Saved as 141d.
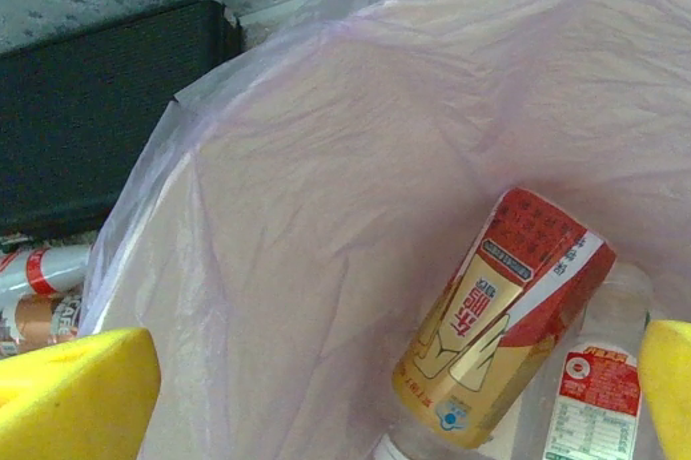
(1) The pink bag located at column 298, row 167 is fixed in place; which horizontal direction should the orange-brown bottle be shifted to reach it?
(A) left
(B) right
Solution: A
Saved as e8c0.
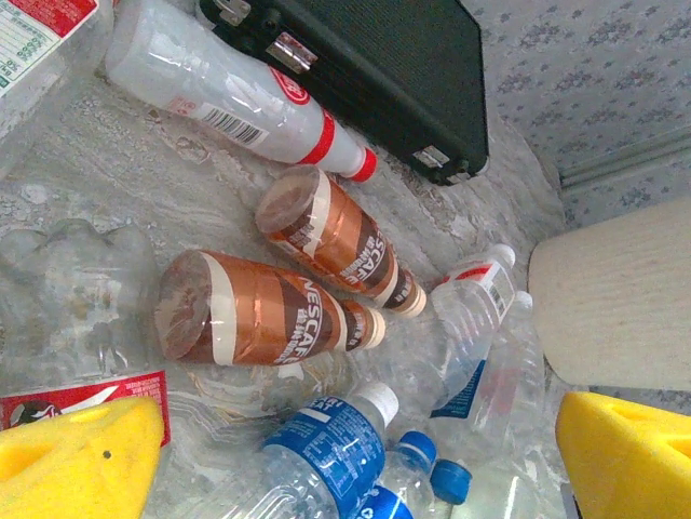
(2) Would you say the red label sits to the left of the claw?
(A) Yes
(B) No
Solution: A
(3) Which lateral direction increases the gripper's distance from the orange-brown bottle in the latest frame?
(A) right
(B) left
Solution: A
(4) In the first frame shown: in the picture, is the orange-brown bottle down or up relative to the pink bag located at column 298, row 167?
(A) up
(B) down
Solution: B
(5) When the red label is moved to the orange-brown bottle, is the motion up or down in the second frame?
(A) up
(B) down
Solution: A
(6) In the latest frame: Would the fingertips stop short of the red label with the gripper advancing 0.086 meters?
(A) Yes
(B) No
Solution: B
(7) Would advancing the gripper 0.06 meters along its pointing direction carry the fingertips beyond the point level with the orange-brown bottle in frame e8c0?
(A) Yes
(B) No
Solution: B
